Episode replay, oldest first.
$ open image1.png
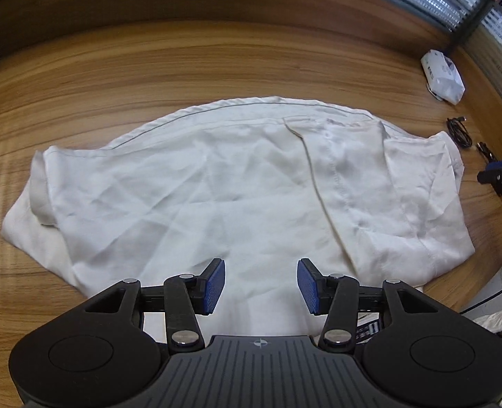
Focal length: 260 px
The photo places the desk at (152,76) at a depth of 30.8 centimetres.
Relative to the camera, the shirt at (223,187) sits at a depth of 25.9 centimetres.
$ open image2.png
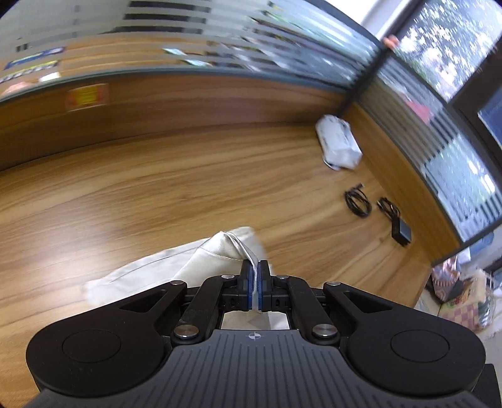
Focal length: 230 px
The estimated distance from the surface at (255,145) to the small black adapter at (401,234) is 44.6 centimetres.
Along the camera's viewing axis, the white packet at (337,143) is 58.7 centimetres out.
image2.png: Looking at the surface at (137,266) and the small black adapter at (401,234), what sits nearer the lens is the surface at (137,266).
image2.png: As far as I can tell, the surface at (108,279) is 27.6 centimetres from the camera.
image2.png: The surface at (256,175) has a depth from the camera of 49.9 centimetres.
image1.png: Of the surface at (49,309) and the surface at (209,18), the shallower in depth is the surface at (49,309).
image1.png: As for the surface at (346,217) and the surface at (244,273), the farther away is the surface at (346,217).
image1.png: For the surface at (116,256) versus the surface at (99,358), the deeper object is the surface at (116,256).
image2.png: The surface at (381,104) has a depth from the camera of 60.2 centimetres.
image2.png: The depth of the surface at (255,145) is 55.0 centimetres.
